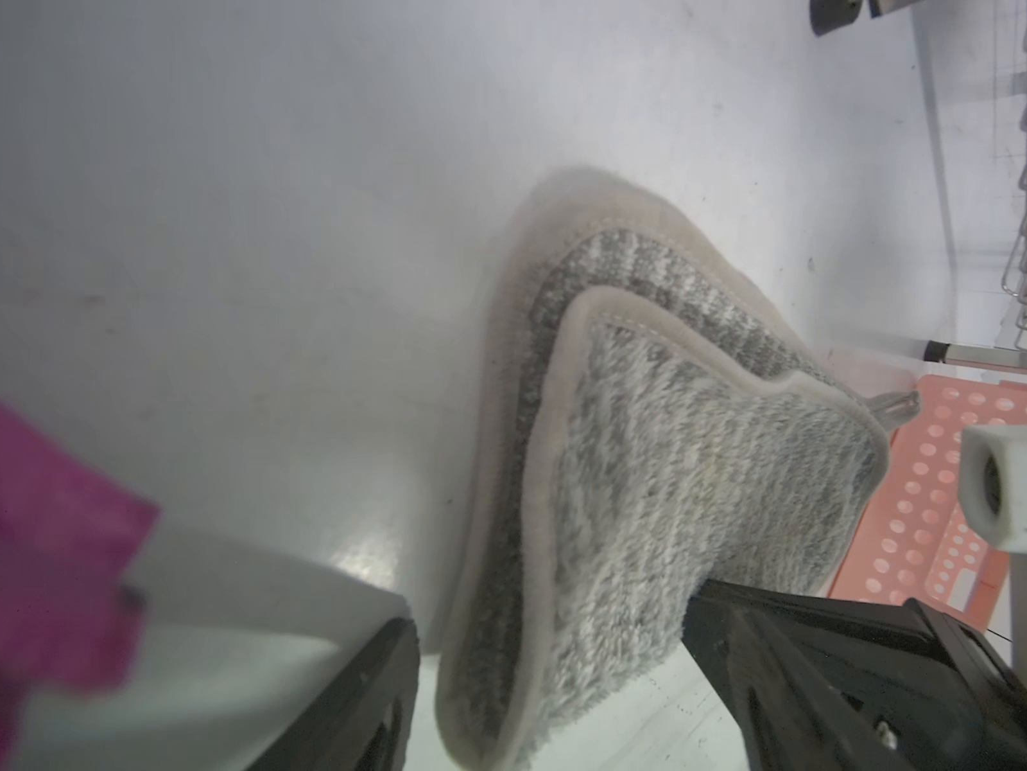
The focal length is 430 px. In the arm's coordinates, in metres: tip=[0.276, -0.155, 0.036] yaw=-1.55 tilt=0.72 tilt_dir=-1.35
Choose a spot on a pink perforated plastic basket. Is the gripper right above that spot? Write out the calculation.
Pink perforated plastic basket: at (919, 555)
Spot straight below the gripper: (526, 607)
Offset right in the image ≈ 0.280 m
Offset up in the image ≈ -0.110 m, ignoring height (the point only appears above the landing spot because of the viewpoint)
Image right, in the arm's axes = (cos(yaw), sin(yaw)) = (cos(-1.55), sin(-1.55)) = (0.021, -1.000)
Image up, in the arm's axes = (-sin(yaw), cos(yaw)) = (1.000, 0.021)
Move = offset right * image right + offset up * image up = 0.280 * (0.021, -1.000) + (-0.110) * (1.000, 0.021) = (-0.104, -0.282) m
New position = tip + move = (0.276, -0.155) + (-0.104, -0.282) = (0.172, -0.437) m
Distance to move = sqrt((-0.104)^2 + (-0.282)^2) = 0.301 m
Lined up (within 0.02 m)? 0.301 >= 0.02, so no
